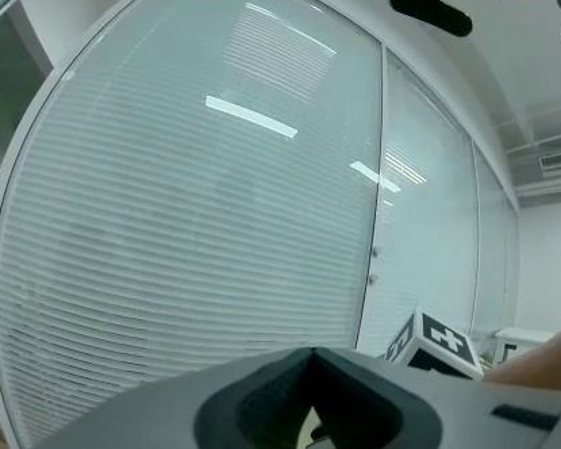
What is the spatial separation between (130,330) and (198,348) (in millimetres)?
146

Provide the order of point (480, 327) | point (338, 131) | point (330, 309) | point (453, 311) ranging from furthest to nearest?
point (480, 327) → point (453, 311) → point (338, 131) → point (330, 309)

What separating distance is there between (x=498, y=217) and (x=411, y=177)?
1266mm

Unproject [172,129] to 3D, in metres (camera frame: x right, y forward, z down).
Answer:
(-0.244, 0.428, -0.216)

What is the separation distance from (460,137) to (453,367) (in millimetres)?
1423

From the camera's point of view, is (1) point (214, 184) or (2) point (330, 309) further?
(2) point (330, 309)

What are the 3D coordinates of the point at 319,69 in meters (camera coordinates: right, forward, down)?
(0.112, 0.586, -0.509)

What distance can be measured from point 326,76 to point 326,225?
1.622ft

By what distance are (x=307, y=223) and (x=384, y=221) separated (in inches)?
10.83

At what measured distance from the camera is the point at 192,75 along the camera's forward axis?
0.46 metres

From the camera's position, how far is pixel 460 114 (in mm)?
991

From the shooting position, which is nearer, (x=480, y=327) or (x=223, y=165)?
(x=223, y=165)

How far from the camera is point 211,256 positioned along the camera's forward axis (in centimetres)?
42.1

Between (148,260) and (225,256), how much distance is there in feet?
0.52

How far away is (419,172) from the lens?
70.2 cm

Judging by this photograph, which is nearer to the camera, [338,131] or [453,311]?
[338,131]

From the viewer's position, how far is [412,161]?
0.69 meters

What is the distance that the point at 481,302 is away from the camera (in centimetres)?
85.0

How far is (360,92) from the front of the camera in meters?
0.63

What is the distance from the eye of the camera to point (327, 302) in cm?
49.4

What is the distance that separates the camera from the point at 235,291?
42.6 centimetres

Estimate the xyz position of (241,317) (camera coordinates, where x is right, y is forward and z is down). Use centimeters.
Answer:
(-9.0, 42.0, 20.1)

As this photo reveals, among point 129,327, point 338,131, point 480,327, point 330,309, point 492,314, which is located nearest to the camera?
point 129,327
